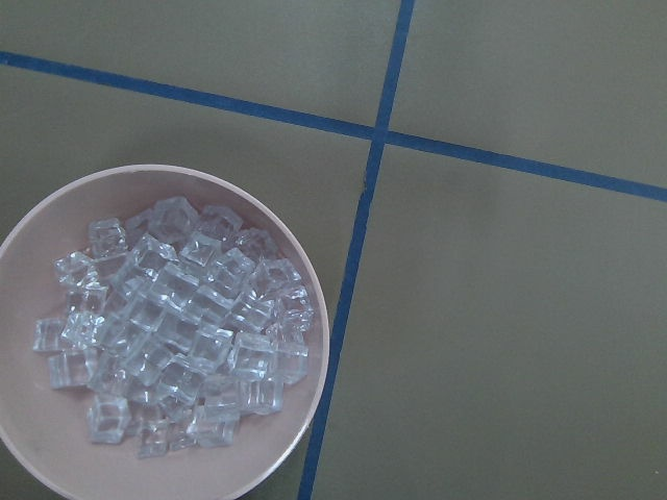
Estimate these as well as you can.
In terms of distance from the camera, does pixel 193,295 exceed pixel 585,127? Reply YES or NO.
NO

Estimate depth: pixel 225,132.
36.8 centimeters

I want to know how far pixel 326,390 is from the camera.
36.9 centimeters

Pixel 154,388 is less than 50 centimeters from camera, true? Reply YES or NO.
YES

